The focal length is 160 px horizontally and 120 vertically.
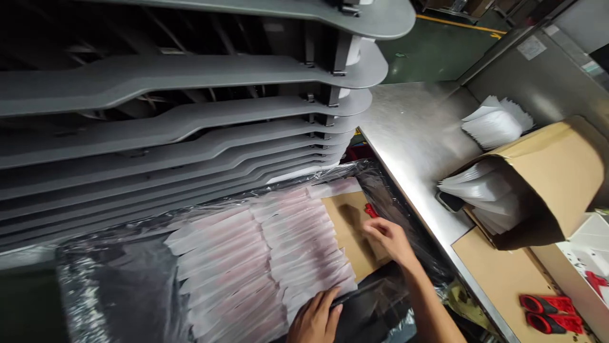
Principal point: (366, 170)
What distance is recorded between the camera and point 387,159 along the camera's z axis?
15.30 inches

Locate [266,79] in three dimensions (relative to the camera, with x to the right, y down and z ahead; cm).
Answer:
(-7.9, -9.5, 12.2)

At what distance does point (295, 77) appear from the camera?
0.123m

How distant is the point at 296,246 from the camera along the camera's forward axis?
472mm

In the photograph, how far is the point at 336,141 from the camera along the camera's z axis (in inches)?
10.39

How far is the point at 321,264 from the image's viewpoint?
47.0 centimetres

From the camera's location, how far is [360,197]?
62.5 cm

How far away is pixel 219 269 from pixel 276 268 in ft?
0.464

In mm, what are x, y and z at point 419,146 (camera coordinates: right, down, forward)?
(145, -86, 426)

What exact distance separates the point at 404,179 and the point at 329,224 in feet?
1.155

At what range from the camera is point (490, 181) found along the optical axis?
32.6 cm

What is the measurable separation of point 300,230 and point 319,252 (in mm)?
109

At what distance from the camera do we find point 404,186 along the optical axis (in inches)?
14.72

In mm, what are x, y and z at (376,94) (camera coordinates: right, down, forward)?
(29, -300, 463)

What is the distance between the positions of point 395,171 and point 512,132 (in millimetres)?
391

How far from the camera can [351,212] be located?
0.601 m

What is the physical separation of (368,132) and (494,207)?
35.9cm
